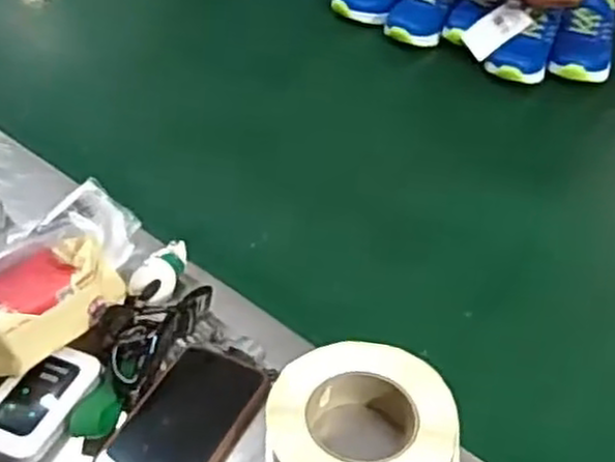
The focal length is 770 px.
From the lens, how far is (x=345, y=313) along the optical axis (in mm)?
732

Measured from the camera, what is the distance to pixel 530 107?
0.954 meters

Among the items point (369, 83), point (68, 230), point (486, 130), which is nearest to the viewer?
point (68, 230)

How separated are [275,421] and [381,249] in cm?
26.5

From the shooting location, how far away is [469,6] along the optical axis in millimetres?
1052

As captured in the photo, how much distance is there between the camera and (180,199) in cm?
78.9

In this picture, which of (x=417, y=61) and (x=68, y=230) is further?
(x=417, y=61)

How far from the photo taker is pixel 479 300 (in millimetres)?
717

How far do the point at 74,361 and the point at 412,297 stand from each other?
311 mm

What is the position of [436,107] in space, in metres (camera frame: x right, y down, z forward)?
(0.155, -0.146, 0.929)

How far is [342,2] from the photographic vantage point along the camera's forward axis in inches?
42.53

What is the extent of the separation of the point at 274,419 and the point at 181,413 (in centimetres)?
8.7

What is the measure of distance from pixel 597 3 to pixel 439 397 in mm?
688

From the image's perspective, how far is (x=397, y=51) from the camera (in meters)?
1.047

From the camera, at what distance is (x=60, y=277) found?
1.984ft

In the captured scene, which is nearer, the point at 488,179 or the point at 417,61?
the point at 488,179

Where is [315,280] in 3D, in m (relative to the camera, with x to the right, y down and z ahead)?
(0.008, 0.049, 0.747)

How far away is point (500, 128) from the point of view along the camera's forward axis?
89.7 centimetres

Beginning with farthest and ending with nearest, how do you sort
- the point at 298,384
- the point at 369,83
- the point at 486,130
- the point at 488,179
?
the point at 369,83 > the point at 486,130 > the point at 488,179 > the point at 298,384

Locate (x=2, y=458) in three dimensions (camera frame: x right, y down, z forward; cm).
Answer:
(-21.7, 16.3, 54.7)

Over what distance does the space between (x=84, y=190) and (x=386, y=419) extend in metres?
0.324

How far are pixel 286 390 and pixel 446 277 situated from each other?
0.240m
